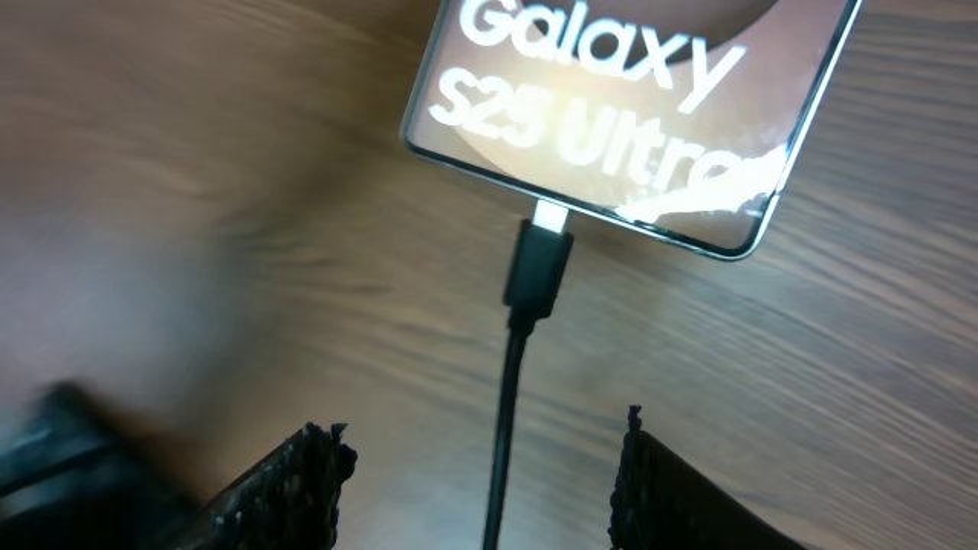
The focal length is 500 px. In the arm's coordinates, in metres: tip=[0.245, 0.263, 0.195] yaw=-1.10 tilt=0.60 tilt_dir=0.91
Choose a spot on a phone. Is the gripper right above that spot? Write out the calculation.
Phone: pixel (622, 106)
Going straight down, the gripper lands at: (584, 370)
Error right in the picture ~ 0.027 m
Error up in the picture ~ 0.066 m
Picture right, in the arm's axes = (cos(yaw), sin(yaw)) = (cos(-1.10), sin(-1.10)) = (0.454, -0.891)
Picture up, in the arm's axes = (-sin(yaw), cos(yaw)) = (0.891, 0.454)
Move = error right * picture right + error up * picture up = 0.027 * (0.454, -0.891) + 0.066 * (0.891, 0.454) = (0.071, 0.006) m
New position = tip + move = (0.245, 0.263) + (0.071, 0.006) = (0.316, 0.269) m
Length of the move = sqrt(0.071**2 + 0.006**2) = 0.071 m
Lined up (within 0.02 m)? 0.071 >= 0.02, so no
